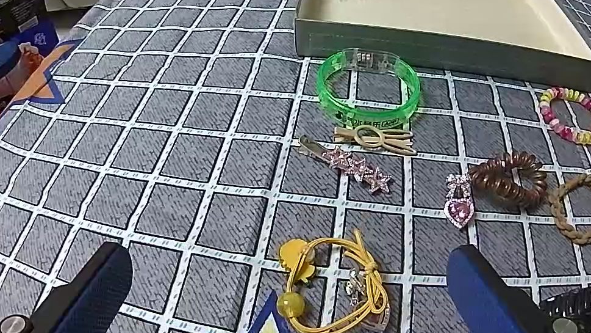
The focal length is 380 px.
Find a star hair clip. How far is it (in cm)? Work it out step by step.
Position in the image: (338, 159)
Opposite edges: (301, 136), (389, 186)
Size in pixels = √((389 − 301)² + (186 − 136)²) = 101 px
Real size ≈ 6.5 cm
Distance = focal length × real size ÷ size in pixels = 380 × 6.5 ÷ 101 = 24.5 cm
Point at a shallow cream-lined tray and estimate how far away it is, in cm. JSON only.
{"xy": [436, 10], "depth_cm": 35.7}
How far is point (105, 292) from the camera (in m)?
0.086
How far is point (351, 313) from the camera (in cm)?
16.4
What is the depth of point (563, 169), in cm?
22.0
